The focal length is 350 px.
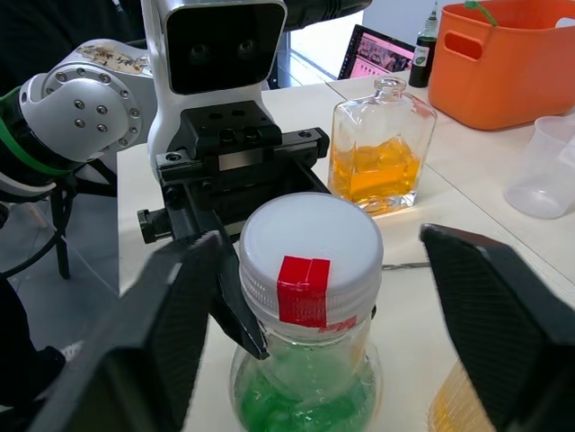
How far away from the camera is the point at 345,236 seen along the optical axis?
8.4 centimetres

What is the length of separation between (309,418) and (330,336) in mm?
47

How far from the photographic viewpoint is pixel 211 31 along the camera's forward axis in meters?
0.122

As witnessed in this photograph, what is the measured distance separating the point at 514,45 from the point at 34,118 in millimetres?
537

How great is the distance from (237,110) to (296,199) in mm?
80

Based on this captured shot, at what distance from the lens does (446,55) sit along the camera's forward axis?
0.549 m

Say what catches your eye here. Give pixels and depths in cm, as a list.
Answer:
- white cap (311, 236): 8.5 cm
- square bottle (377, 162): 35.3 cm

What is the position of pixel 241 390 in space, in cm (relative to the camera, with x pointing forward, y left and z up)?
(12.4, 1.7, -6.3)

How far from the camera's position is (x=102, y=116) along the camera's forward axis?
20.7 cm

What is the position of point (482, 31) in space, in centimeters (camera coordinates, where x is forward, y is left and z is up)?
(48.6, -26.8, 24.8)

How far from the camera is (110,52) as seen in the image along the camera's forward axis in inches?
8.41

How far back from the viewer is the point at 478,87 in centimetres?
50.9

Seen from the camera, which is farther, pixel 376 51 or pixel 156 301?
pixel 376 51

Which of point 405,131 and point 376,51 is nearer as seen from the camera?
point 405,131

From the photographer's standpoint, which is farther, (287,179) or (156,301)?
(287,179)

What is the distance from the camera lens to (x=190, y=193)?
0.145m

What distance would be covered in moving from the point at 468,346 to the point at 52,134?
232mm

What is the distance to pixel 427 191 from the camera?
1.410ft
